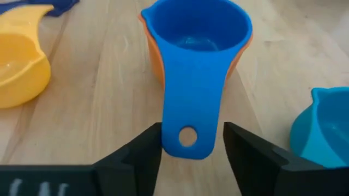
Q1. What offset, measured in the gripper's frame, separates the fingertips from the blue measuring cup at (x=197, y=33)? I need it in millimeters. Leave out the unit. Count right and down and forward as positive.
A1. 10, -56, 87

